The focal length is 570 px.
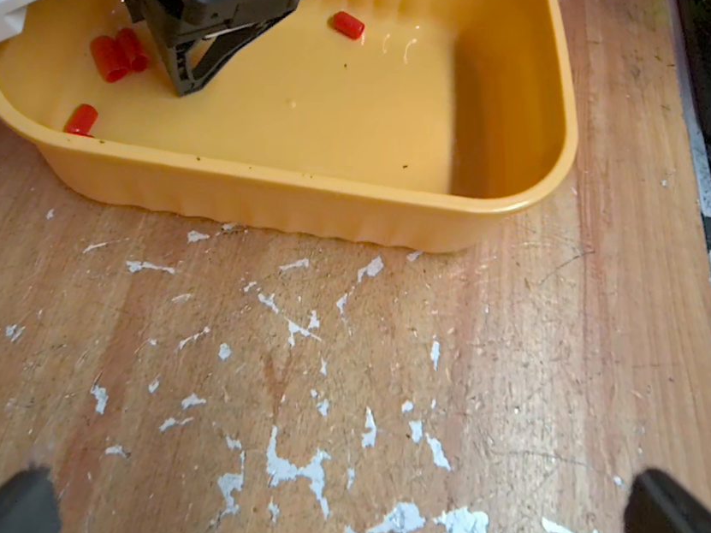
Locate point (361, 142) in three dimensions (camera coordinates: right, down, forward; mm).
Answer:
(3, -62, 296)

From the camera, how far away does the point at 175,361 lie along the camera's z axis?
0.241 m

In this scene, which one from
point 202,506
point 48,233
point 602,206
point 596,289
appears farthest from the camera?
point 602,206

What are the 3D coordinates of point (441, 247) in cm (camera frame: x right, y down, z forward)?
(3.9, -1.0, 27.1)

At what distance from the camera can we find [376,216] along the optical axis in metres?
0.243

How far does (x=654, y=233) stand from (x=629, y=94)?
0.089 metres

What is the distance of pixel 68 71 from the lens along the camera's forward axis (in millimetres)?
270

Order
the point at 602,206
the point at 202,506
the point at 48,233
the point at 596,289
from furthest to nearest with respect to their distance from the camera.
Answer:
the point at 602,206
the point at 596,289
the point at 48,233
the point at 202,506

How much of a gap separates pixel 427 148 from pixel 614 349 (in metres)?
0.125

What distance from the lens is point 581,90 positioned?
1.116 ft

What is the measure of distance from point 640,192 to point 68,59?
30.6 centimetres

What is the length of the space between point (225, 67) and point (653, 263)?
241 mm

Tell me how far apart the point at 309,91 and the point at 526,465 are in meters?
0.195

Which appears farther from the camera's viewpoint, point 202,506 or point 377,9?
point 377,9

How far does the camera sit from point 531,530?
0.243 m

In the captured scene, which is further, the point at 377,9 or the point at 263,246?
the point at 377,9

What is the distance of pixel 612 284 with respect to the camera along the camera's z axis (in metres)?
0.292

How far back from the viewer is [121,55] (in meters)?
0.281

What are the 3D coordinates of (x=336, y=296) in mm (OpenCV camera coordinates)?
(-9, 11, 263)

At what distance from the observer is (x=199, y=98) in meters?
0.288

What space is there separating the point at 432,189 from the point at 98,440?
0.181 m

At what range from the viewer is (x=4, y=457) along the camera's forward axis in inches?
8.58
